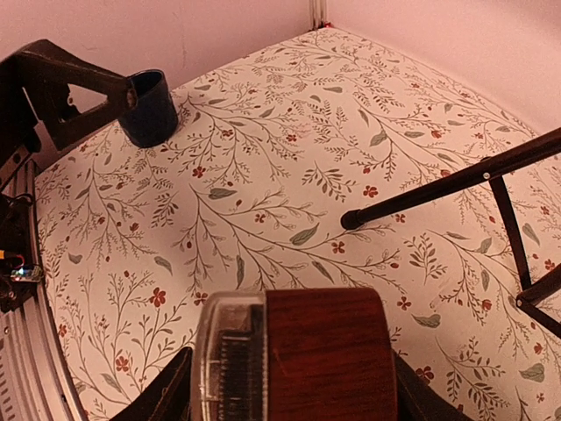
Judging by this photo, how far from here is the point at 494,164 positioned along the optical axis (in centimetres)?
14.8

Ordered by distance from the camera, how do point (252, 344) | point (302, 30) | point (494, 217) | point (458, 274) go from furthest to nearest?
point (302, 30), point (494, 217), point (458, 274), point (252, 344)

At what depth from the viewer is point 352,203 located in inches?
12.41

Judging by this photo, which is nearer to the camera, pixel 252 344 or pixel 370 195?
pixel 252 344

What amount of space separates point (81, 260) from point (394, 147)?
0.413 meters

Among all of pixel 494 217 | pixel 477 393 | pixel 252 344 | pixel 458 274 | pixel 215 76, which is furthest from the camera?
pixel 215 76

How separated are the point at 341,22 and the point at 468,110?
1.295 ft

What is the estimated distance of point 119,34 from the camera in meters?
0.424

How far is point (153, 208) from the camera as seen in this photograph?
1.104 feet

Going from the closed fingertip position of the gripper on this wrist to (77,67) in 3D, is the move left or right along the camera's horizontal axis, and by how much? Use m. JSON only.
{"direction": "left", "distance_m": 0.096}

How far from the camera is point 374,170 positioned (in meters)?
0.340

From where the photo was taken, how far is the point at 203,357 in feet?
0.206

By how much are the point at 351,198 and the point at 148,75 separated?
0.336 meters

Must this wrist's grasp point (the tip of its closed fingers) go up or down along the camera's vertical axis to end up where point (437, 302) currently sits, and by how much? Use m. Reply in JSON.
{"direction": "down", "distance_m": 0.034}

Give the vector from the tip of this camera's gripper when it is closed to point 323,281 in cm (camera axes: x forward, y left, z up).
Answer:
(17.4, -3.6, -1.5)

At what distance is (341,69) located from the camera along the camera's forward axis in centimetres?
48.3

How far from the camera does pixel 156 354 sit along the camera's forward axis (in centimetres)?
23.6

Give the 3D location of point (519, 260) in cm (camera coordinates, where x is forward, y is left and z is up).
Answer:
(19.6, -20.2, -4.4)

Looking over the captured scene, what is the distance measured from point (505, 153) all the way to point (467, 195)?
18.6 centimetres

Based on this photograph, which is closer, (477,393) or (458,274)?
(477,393)

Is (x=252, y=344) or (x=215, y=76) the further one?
(x=215, y=76)

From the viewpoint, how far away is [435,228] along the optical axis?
11.29 inches

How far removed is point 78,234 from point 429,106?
53.5cm

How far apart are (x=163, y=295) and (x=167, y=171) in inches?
6.71

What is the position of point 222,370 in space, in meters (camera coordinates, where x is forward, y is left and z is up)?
(0.060, 0.013, -0.037)

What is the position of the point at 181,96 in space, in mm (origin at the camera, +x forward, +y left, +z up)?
(479, 175, 196)

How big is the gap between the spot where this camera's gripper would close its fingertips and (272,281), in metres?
0.180
